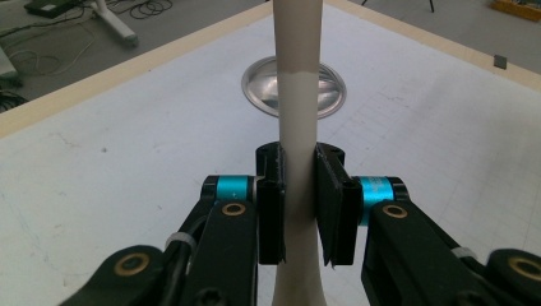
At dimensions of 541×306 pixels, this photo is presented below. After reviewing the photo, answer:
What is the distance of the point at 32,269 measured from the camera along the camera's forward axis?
22.1cm

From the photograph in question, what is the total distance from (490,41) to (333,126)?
224.3cm

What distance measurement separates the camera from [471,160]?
13.04 inches

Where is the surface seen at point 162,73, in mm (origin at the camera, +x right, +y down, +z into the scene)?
(-155, -114, 396)

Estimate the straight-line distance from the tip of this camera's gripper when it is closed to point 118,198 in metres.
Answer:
0.22

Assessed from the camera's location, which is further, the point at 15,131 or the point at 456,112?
the point at 456,112

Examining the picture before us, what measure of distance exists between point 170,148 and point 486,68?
55.7 cm

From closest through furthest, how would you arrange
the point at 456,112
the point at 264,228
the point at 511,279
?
the point at 511,279
the point at 264,228
the point at 456,112

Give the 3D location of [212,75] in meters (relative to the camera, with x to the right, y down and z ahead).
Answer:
(-0.084, -0.111, 0.400)

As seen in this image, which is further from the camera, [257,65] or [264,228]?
[257,65]

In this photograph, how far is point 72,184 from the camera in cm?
27.3

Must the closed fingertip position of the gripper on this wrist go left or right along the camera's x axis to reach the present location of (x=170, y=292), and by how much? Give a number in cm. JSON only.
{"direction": "left", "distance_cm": 2.9}

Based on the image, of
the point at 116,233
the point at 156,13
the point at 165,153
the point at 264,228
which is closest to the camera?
the point at 264,228

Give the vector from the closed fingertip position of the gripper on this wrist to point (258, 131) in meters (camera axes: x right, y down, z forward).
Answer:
(-0.024, -0.033, 0.222)

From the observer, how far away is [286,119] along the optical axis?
9.0cm

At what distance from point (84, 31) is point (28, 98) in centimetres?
60.5

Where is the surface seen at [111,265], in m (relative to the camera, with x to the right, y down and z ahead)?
(-0.031, 0.022, 0.054)

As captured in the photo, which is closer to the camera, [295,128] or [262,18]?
[295,128]

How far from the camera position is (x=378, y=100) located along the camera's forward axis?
1.285 feet

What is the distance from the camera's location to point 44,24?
5.328 ft

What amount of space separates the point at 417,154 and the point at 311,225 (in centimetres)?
27.8

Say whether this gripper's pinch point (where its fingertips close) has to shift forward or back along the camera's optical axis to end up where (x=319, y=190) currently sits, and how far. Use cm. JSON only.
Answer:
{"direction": "back", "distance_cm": 2.1}

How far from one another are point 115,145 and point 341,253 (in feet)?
0.99

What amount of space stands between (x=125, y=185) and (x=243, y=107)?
0.545ft

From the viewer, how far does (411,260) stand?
5.4cm

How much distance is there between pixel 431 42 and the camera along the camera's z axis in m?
0.54

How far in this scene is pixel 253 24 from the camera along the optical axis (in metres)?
0.50
